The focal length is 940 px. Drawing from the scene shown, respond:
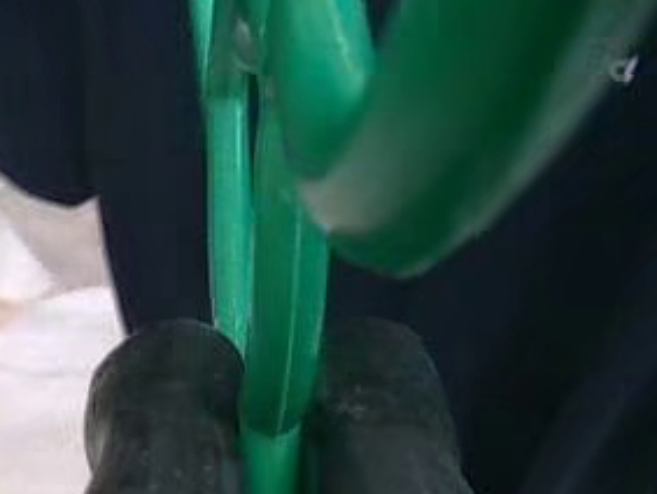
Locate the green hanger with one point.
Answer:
(238,171)

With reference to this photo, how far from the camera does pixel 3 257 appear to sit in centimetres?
100.4

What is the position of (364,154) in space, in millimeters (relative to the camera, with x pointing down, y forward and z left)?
(-6, 61, -2)

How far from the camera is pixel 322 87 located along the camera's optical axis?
0.228 ft

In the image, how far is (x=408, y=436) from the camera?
74 mm

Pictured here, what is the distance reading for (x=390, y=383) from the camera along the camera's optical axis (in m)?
0.082

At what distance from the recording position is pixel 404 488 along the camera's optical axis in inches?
2.66

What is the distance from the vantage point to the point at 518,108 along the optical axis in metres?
0.052

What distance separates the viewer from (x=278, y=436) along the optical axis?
7.9 cm

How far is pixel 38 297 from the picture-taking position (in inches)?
38.20

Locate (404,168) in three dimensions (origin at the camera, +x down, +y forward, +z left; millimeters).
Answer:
(-5, 59, -4)
